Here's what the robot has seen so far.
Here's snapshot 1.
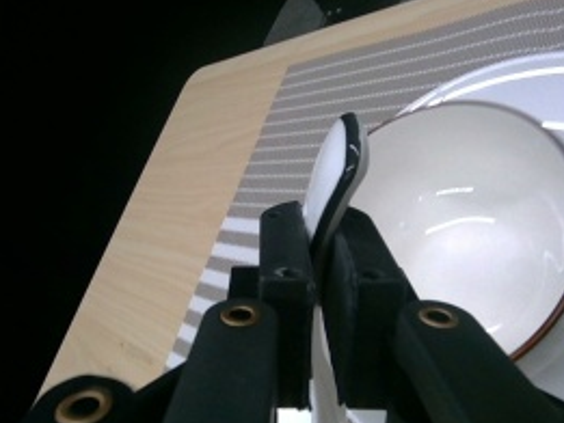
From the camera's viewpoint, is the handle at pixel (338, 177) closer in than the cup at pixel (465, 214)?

Yes.

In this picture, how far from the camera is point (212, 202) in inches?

16.1 in from the camera.

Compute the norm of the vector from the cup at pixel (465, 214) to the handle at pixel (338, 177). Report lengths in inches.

roughly 5.6 in

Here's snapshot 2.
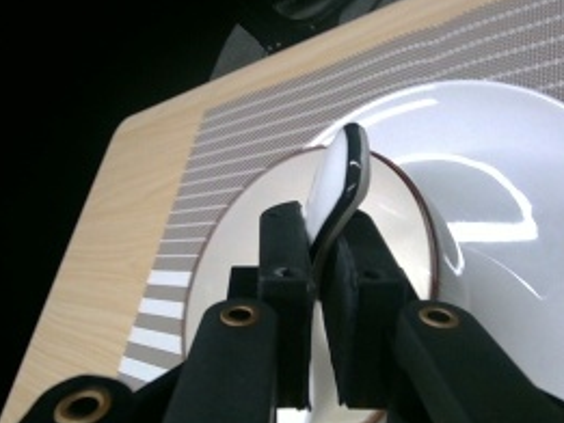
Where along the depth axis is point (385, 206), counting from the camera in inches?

That's 6.3 in.

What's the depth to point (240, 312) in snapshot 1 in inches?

That's 2.8 in.

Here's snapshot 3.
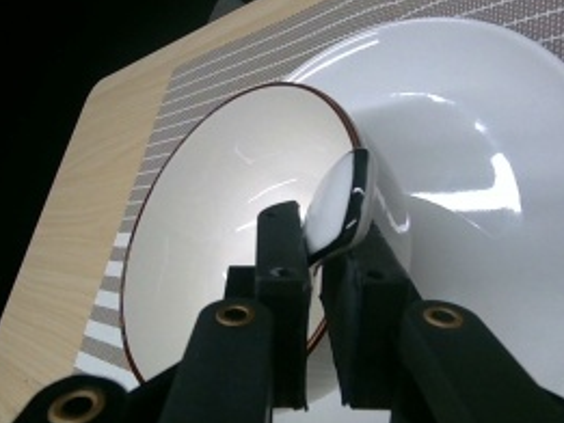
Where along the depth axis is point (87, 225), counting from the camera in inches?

Close to 16.0 in.

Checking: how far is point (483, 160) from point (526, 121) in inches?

Estimated: 0.8 in.

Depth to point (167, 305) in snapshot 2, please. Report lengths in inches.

Estimated at 13.3 in.

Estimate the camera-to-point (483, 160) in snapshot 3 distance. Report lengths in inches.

Estimated at 7.0 in.

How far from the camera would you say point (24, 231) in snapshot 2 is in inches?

Point (24, 231) in snapshot 2 sits about 40.2 in away.

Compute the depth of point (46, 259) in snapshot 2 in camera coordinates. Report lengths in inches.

Approximately 41.3 in.

